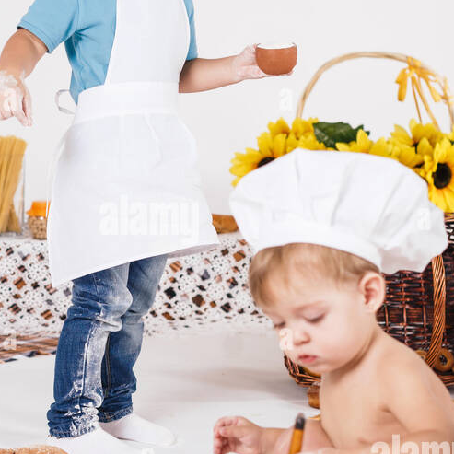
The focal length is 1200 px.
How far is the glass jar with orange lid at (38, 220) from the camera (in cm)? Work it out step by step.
Opposite edges: (38, 200), (36, 239)
Actual span ≈ 11.2 cm
Span in pixels = √((38 - 36)² + (239 - 200)²) = 39 px
Depth = focal length × actual span / span in pixels = 1200 × 11.2 / 39 = 344.6 cm
